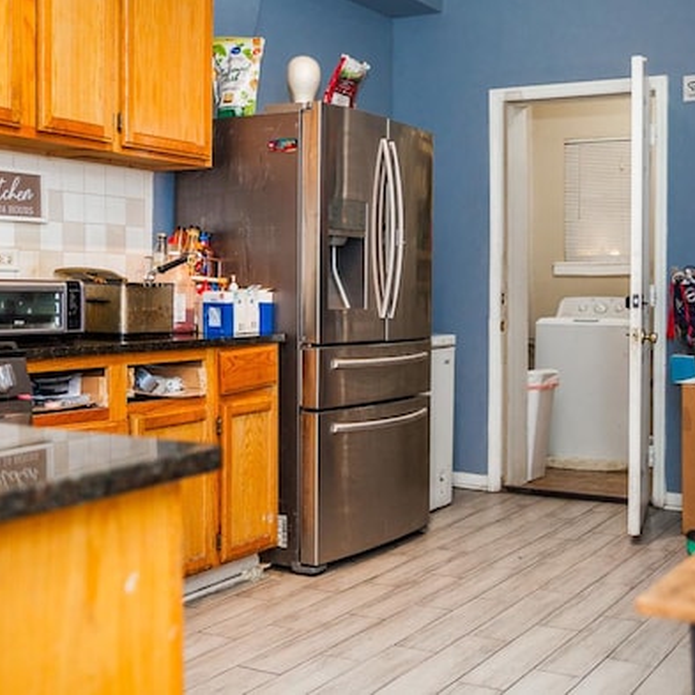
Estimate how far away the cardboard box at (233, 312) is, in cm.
385.5
